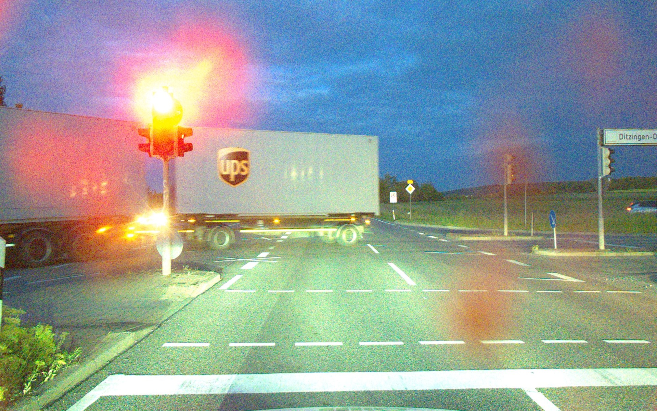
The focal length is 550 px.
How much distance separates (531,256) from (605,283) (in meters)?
5.65

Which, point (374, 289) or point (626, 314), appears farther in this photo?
point (374, 289)

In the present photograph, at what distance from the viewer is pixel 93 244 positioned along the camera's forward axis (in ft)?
52.1

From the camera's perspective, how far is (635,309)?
27.4 ft

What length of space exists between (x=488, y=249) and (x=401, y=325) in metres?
13.5

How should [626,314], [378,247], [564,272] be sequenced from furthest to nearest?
1. [378,247]
2. [564,272]
3. [626,314]

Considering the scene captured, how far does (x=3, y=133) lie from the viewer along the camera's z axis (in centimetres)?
1396

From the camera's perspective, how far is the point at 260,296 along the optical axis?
30.1 feet

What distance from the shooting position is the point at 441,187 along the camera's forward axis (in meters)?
45.7

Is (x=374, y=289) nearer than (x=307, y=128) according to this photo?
Yes

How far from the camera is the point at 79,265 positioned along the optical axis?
14.8m

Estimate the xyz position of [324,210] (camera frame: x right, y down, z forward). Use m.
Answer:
(-0.34, 0.29, 20.03)

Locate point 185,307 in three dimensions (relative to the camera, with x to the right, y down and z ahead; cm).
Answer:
(-220, 149, 820)

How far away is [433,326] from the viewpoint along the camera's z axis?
6.95 metres

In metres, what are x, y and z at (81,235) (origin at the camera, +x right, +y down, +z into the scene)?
(-7.15, 0.89, 15.68)

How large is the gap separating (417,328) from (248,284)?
4544 millimetres

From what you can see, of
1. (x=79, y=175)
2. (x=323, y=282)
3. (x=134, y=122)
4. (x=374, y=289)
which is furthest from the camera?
(x=134, y=122)

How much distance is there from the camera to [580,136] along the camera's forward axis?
1822 cm

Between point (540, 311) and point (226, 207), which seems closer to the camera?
point (540, 311)

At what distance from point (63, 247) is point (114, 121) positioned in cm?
385

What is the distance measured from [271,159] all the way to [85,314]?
12.2 meters

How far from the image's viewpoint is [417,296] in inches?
365

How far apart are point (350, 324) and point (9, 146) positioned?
11.3 metres
